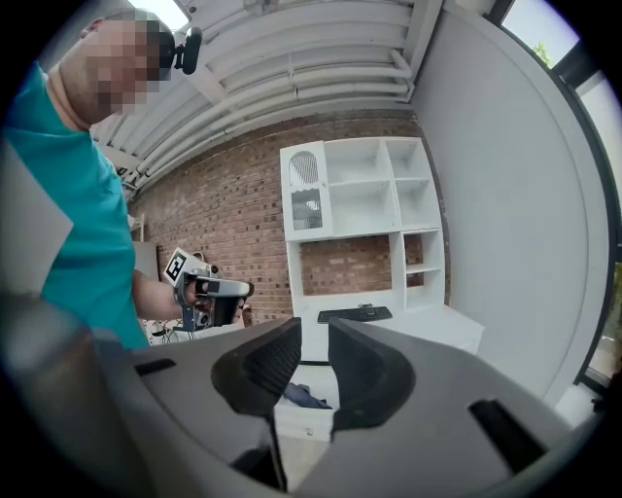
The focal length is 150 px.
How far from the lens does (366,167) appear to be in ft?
3.432

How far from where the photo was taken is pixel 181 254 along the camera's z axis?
0.790ft

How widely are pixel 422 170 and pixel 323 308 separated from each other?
1198 mm

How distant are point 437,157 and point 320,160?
1.076m

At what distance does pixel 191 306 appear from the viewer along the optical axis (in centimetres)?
21.6

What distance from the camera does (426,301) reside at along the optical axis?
85.0cm

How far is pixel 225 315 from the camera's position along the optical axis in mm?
247

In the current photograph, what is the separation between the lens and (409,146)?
2.723 feet

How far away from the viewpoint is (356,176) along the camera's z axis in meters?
1.061

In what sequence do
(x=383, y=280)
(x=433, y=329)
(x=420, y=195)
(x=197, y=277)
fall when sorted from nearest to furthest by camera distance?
(x=197, y=277)
(x=433, y=329)
(x=420, y=195)
(x=383, y=280)

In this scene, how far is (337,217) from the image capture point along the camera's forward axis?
1.081 metres

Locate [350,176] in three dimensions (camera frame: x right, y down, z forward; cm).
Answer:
(27.6, -56.6, 106.8)

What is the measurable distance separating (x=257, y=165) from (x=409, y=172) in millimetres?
1350

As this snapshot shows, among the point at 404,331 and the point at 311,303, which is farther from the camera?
the point at 311,303

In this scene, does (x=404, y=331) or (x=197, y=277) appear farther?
(x=404, y=331)

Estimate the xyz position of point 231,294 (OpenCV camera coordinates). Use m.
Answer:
(-0.138, 0.075, 0.220)

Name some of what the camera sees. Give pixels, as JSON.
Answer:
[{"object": "dark blue umbrella", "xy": [297, 394]}]

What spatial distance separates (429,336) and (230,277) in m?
1.577
